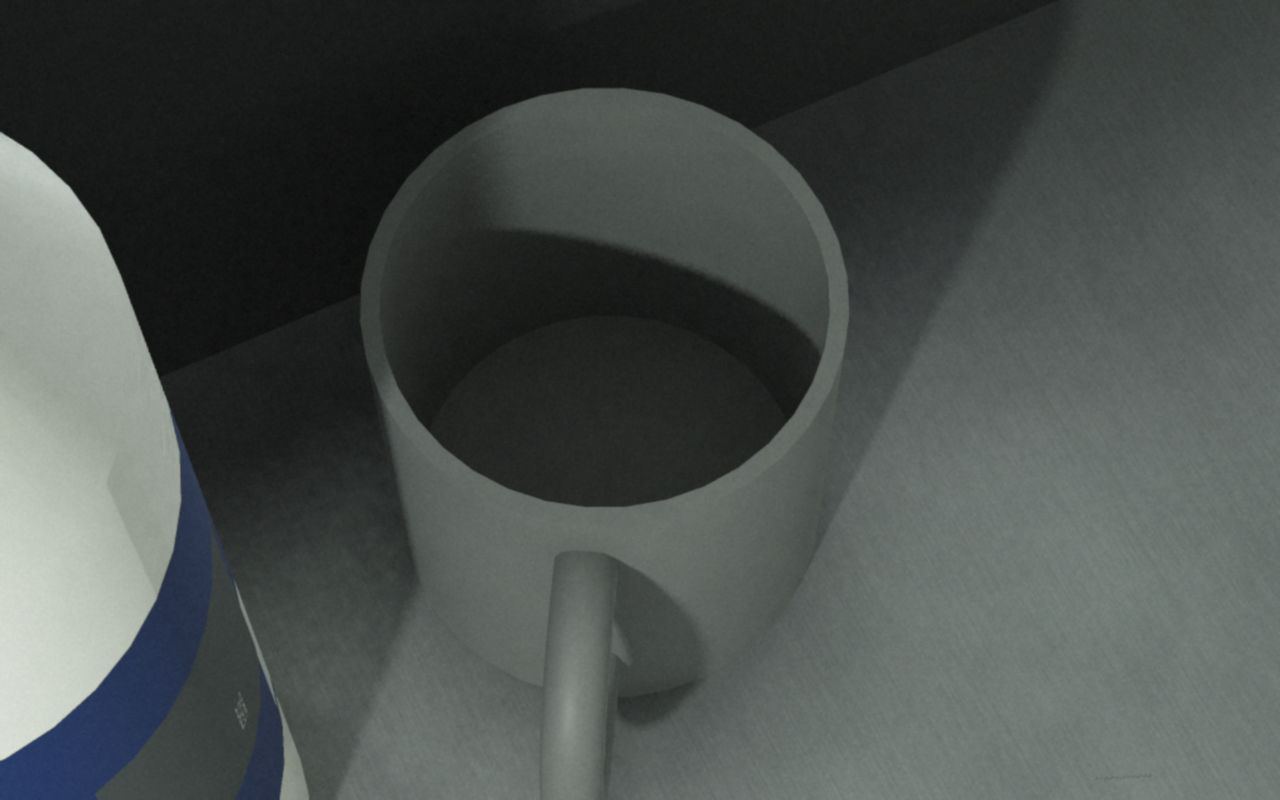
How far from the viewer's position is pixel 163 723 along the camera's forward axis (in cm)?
36.5

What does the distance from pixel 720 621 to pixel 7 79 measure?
0.486 ft

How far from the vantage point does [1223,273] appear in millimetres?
529

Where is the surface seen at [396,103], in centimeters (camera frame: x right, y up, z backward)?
(-4.1, 5.0, -47.4)

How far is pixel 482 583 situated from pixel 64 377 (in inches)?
6.46

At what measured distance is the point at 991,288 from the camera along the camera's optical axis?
1.730 feet

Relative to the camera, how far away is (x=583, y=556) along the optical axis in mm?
429

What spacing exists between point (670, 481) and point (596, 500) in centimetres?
1.4

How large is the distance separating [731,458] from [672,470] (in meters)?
0.011

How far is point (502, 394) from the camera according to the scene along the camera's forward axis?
0.514 metres

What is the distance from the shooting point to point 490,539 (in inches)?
17.23

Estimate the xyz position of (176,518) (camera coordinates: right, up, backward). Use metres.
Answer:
(-0.057, -0.015, -0.345)

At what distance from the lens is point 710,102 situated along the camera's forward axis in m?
0.525

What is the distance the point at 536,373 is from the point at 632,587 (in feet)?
0.266

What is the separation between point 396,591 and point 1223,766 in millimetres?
149

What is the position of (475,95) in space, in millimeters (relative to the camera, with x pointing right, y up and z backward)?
(-28, 53, -484)

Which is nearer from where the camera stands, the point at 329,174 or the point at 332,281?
the point at 329,174

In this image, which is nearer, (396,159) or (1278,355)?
(396,159)

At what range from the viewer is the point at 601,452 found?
509 mm

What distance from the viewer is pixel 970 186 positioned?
53.6cm
